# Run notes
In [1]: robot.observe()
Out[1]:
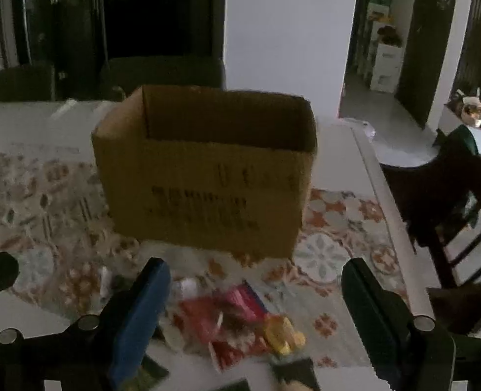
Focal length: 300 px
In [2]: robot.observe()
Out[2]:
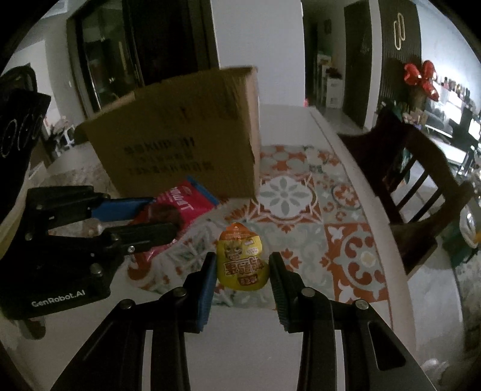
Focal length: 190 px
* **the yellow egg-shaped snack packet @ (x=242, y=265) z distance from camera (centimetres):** 10.5
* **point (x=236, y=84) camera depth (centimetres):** 13.4
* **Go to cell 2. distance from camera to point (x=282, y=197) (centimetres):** 23.7
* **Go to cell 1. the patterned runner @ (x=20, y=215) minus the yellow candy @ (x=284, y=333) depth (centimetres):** 12.8
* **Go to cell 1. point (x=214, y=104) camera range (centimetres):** 39.5
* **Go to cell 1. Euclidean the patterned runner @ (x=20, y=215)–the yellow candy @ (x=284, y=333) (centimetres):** 42.6
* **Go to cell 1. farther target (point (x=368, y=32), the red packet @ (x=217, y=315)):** point (x=368, y=32)
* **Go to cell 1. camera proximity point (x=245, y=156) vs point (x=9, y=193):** point (x=245, y=156)
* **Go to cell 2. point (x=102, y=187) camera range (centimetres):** 31.2
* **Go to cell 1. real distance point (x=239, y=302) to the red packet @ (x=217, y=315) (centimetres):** 3.1
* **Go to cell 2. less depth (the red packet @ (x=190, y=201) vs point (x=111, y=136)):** red packet @ (x=190, y=201)
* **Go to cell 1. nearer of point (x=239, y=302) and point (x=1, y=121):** point (x=239, y=302)
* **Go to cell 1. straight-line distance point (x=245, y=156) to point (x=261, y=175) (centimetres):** 2.5
